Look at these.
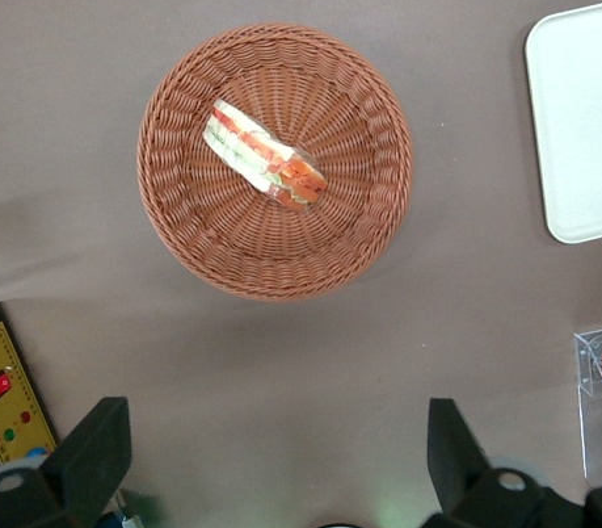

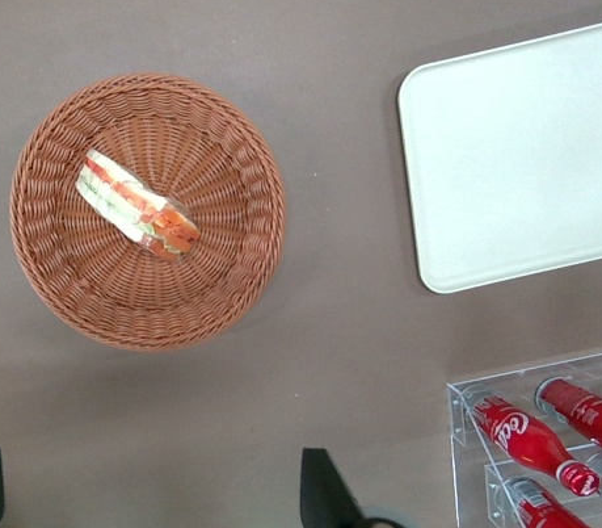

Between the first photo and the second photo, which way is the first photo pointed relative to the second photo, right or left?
Left.

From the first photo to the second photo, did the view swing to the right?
Yes.

